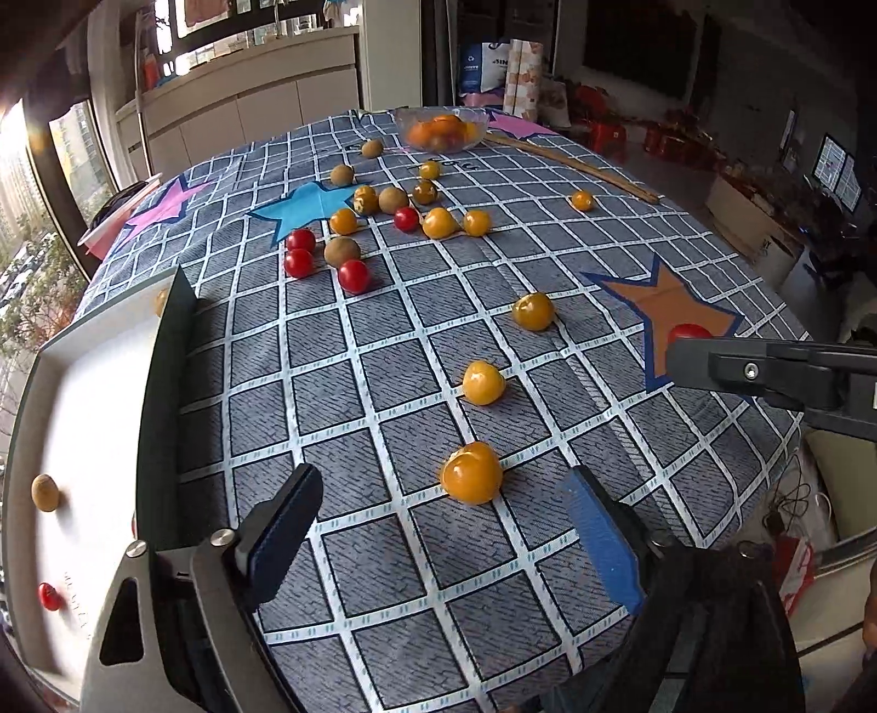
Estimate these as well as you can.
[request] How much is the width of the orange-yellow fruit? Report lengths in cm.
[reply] 2.4
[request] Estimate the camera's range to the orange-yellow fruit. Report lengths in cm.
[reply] 12.2
